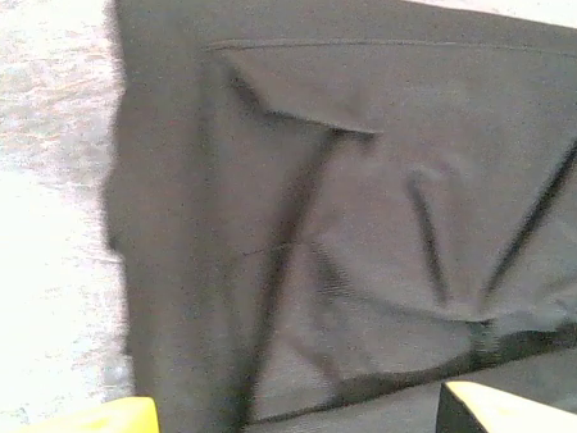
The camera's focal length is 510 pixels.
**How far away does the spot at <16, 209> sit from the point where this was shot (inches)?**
10.9 in or so.

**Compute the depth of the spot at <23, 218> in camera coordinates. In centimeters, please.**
That's 27.8 cm.

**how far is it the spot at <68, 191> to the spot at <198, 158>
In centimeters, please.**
Roughly 12.0 cm.

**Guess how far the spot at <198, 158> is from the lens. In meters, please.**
Its depth is about 0.206 m.

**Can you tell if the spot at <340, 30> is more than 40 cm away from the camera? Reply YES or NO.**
NO

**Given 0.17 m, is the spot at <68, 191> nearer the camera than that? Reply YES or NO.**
NO

